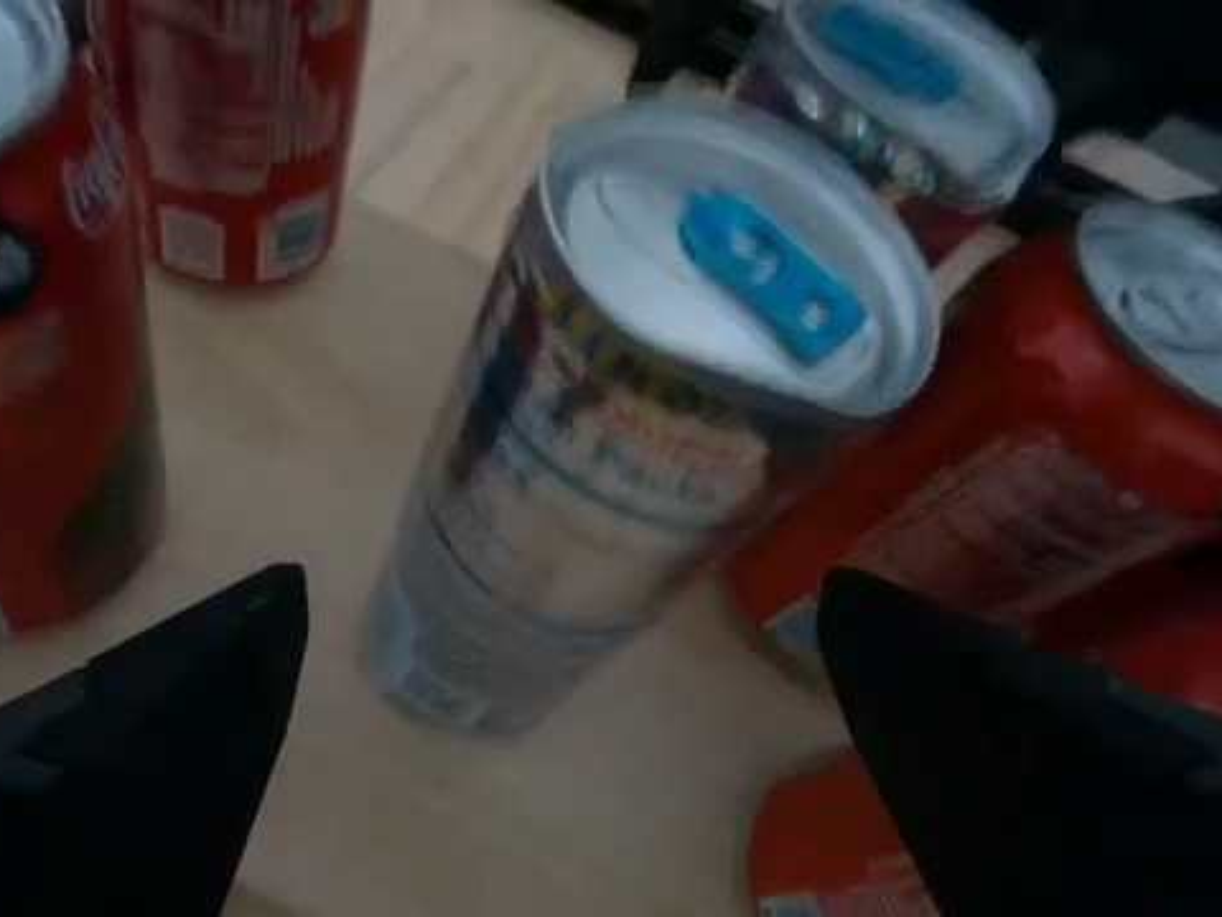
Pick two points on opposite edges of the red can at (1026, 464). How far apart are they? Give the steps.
Real size ≈ 5.8 cm
Edge pixels: (959, 317), (1083, 588)
Size in the image = √((1083 - 959)² + (588 - 317)²) = 298 px
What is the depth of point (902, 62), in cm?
13.7
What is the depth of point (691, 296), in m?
0.088
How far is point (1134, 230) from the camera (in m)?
0.152
